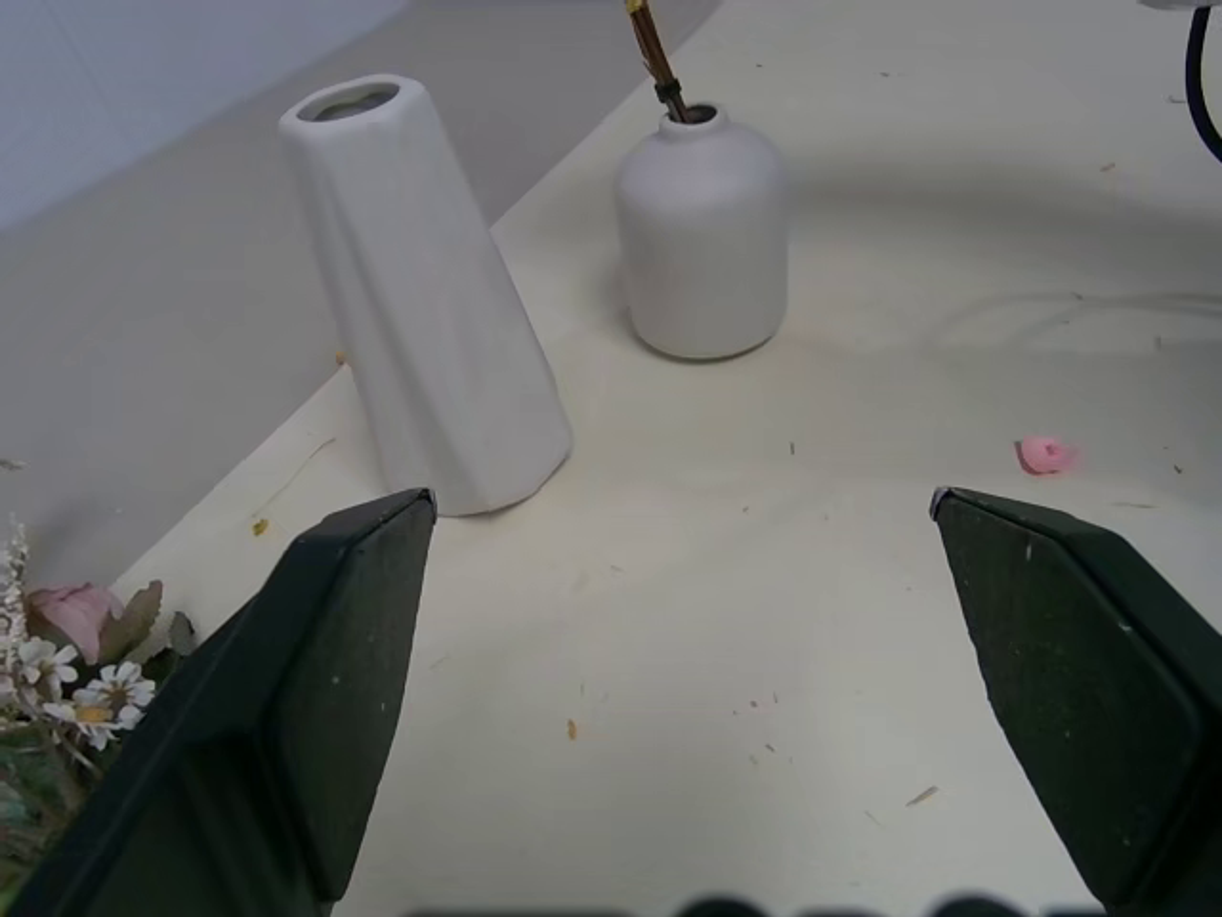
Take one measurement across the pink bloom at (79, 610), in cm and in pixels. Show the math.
Physical span ≈ 1.8 cm
Edges: (61, 629), (101, 588)
Span in pixels = √((101 − 61)² + (629 − 588)²) = 57 px
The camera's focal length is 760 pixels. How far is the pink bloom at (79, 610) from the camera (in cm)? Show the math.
Distance from the camera = focal length × physical span ÷ span in pixels = 760 × 1.8 ÷ 57 = 24.0 cm
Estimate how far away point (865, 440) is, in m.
0.290
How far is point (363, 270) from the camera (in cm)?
22.6
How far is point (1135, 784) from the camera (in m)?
0.065
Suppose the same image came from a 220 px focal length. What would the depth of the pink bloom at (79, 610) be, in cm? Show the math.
Distance from the camera = focal length × physical span ÷ span in pixels = 220 × 1.8 ÷ 57 = 6.9 cm
